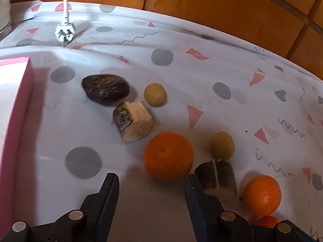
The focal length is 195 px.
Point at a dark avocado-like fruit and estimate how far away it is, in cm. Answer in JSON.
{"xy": [105, 89], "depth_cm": 17.7}
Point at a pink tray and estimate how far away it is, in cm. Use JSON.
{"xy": [14, 127], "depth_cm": 13.4}
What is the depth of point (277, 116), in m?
0.266
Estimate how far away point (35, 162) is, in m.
0.137
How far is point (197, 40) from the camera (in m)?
0.344
